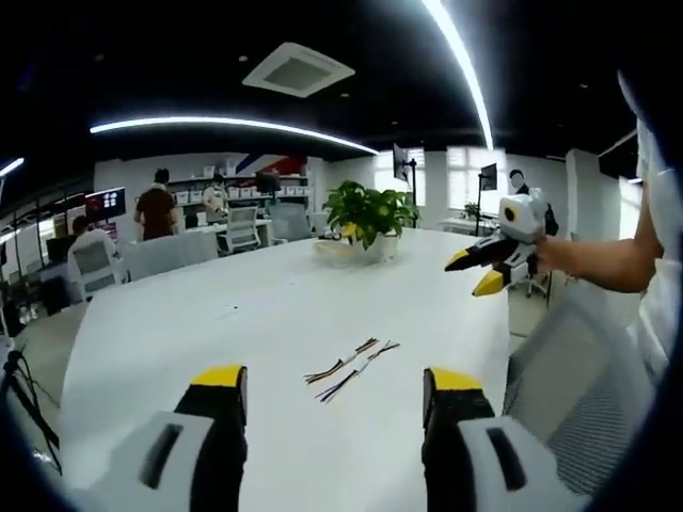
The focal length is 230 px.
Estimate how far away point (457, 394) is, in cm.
7.4
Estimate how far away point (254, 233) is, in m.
2.979
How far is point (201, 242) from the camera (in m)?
0.969
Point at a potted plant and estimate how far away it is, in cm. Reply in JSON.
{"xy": [370, 218], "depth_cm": 82.1}
